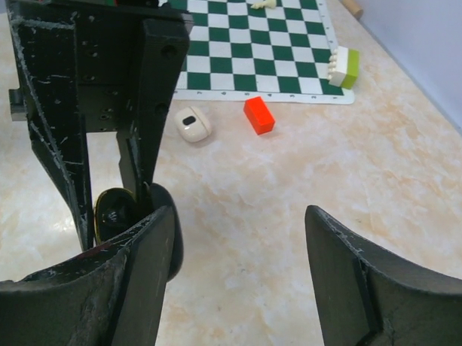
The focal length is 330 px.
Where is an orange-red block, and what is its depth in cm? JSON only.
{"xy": [256, 110], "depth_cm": 47.6}
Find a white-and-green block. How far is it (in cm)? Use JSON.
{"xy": [345, 56], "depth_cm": 54.9}
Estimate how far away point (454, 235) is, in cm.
45.5
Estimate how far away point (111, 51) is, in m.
0.157
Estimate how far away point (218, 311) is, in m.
0.363
